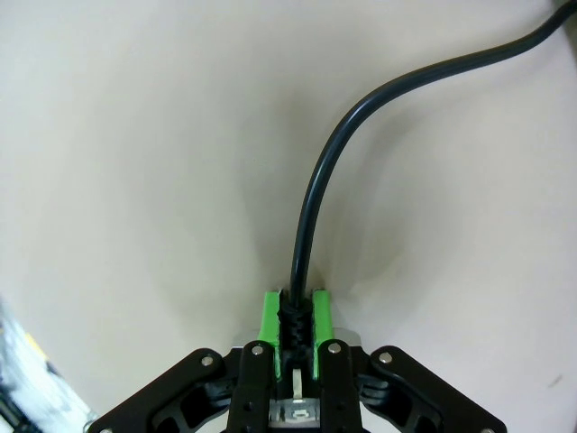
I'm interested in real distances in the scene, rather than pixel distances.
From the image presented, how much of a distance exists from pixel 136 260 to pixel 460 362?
0.196m

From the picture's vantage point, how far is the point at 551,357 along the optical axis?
6.65 inches

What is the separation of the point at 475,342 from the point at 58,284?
257mm

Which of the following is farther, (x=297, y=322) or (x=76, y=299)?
(x=76, y=299)

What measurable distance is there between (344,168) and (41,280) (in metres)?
0.195

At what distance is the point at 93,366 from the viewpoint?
18.5 cm

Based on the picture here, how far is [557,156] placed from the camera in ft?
0.414

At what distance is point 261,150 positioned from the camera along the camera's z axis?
135 millimetres

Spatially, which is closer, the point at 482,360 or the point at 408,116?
the point at 408,116

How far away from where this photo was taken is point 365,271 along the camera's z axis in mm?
151

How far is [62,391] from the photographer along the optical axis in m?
0.411

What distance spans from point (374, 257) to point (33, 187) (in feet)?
0.622

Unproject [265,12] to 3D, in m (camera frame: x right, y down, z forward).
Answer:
(-0.010, -0.088, 0.116)

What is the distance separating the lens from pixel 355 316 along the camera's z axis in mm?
160

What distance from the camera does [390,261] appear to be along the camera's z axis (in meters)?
0.149

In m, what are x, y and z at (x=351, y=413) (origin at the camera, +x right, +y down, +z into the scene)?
(0.016, 0.050, 0.075)

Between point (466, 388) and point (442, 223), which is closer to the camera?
point (442, 223)

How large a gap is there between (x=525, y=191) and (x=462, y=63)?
2.86 inches

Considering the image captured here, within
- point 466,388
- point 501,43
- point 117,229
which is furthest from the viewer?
point 466,388

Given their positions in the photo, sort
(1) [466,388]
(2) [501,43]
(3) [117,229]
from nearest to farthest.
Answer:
1. (2) [501,43]
2. (3) [117,229]
3. (1) [466,388]

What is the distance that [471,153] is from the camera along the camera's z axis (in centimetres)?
13.0

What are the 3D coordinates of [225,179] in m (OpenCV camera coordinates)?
(-0.028, -0.020, 0.140)

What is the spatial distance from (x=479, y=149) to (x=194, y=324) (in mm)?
168
